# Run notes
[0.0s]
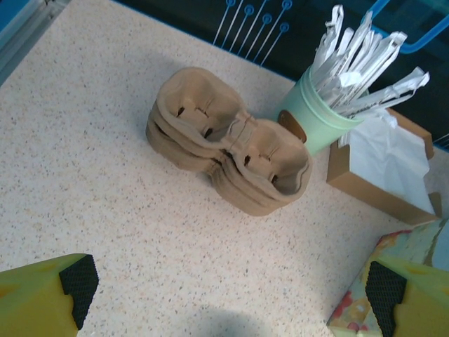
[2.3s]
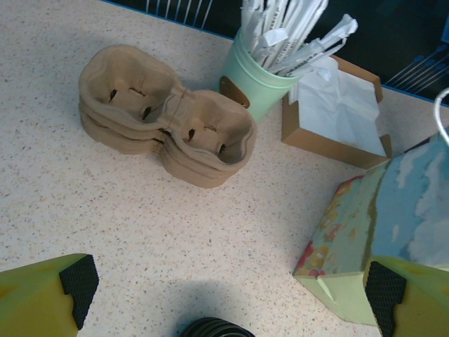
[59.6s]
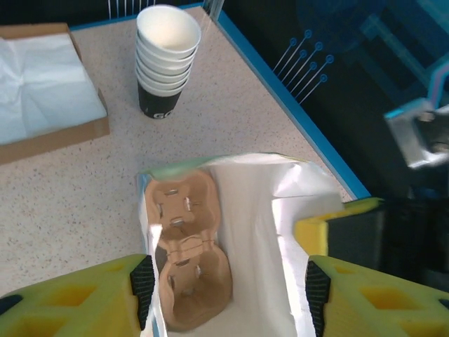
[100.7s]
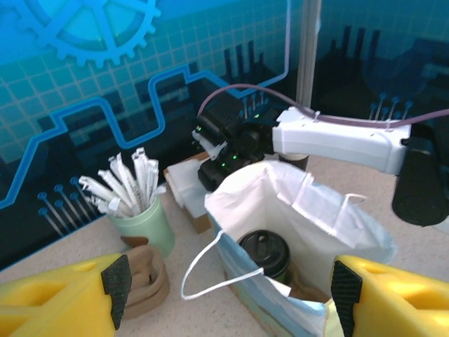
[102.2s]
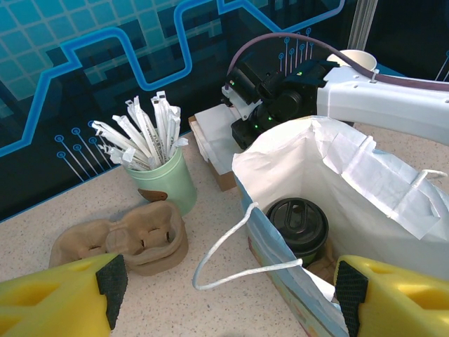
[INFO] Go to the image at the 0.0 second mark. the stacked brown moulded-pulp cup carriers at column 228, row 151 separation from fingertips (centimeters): 24
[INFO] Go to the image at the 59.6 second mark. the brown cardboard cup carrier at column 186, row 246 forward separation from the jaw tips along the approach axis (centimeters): 21
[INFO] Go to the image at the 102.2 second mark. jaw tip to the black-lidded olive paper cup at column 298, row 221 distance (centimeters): 31
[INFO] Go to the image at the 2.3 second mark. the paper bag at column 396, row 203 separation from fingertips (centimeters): 31
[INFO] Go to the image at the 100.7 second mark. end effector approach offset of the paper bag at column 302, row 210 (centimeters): 25
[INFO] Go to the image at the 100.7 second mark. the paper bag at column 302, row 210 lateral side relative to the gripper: right
